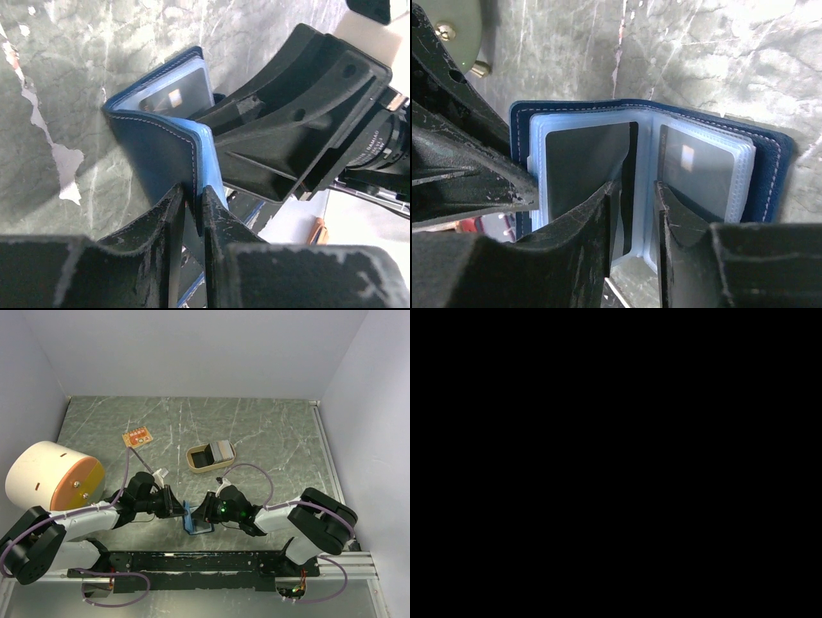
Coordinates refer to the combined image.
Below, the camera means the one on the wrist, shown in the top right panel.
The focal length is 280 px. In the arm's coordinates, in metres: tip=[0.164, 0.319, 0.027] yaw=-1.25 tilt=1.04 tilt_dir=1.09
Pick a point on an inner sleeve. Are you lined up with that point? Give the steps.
Inner sleeve: at (643, 154)
Going straight down, the gripper lands at: (650, 183)
Gap right in the image ≈ -0.004 m
Gap up in the image ≈ 0.016 m
Image right, in the arm's axes = (cos(yaw), sin(yaw)) = (cos(-1.25), sin(-1.25)) = (0.315, -0.949)
Image up, in the arm's axes = (-sin(yaw), cos(yaw)) = (0.949, 0.315)
Move = gap right × image right + gap up × image up = -0.004 × (0.315, -0.949) + 0.016 × (0.949, 0.315) = (0.014, 0.009) m
Goal = tip + move = (0.164, 0.319) + (0.014, 0.009) = (0.178, 0.328) m
Distance to move = √(0.014² + 0.009²) = 0.017 m
Lined up (within 0.02 m)? 0.017 < 0.02, so yes
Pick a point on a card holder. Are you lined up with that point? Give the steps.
Card holder: at (771, 173)
Going straight down, the gripper lands at: (650, 183)
Gap right in the image ≈ 0.064 m
Gap up in the image ≈ 0.019 m
Image right, in the arm's axes = (cos(yaw), sin(yaw)) = (cos(-1.25), sin(-1.25)) = (0.315, -0.949)
Image up, in the arm's axes = (-sin(yaw), cos(yaw)) = (0.949, 0.315)
Move = gap right × image right + gap up × image up = 0.064 × (0.315, -0.949) + 0.019 × (0.949, 0.315) = (0.038, -0.055) m
Goal = tip + move = (0.164, 0.319) + (0.038, -0.055) = (0.202, 0.264) m
Distance to move = √(0.038² + (-0.055)²) = 0.067 m
Lined up (within 0.02 m)? 0.067 ≥ 0.02, so no
